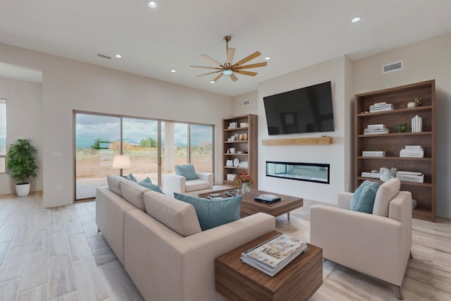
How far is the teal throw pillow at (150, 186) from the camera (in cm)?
241.2
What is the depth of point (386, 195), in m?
1.815
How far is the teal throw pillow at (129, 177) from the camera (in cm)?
289.5
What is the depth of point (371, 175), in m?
3.943
